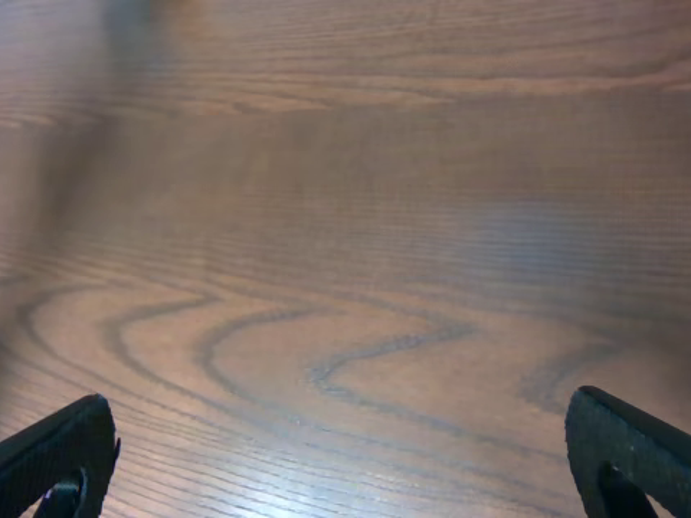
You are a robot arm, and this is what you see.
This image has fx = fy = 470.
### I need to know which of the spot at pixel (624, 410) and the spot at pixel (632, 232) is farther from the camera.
spot at pixel (632, 232)

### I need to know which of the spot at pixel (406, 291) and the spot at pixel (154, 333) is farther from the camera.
spot at pixel (154, 333)

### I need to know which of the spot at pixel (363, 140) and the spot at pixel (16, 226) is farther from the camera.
spot at pixel (16, 226)

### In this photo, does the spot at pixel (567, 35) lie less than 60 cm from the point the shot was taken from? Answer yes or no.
yes

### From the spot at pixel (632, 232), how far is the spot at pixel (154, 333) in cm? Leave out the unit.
35.1

